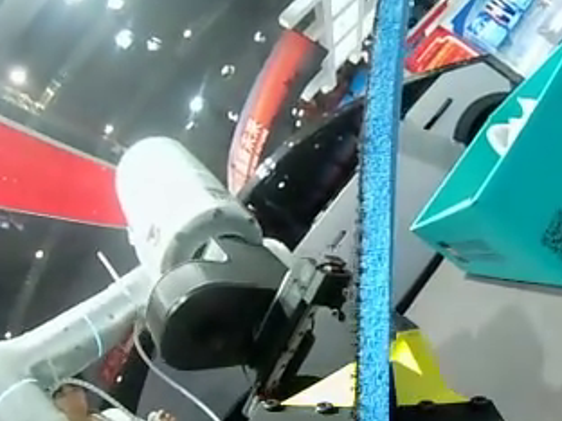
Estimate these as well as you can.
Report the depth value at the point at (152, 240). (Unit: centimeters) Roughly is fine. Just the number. 30
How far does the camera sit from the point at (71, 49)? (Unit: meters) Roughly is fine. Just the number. 4.36
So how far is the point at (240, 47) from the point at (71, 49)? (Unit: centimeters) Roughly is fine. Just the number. 285
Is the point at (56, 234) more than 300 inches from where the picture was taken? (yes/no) no
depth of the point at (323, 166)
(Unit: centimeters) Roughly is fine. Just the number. 272
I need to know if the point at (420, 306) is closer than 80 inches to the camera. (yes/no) yes
